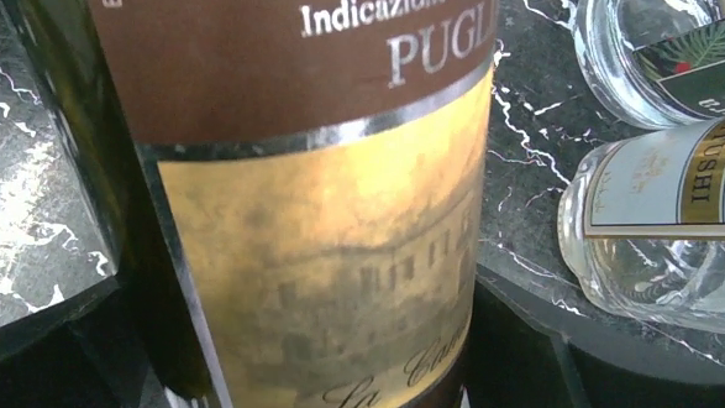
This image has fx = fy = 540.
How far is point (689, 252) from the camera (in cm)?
20.0
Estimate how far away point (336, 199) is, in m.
0.066
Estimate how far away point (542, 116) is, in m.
0.262
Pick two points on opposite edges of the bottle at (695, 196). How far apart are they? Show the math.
Actual span ≈ 8.2 cm
Edge pixels: (695, 124), (695, 328)
Apparent span = 328 - 124 = 204 px
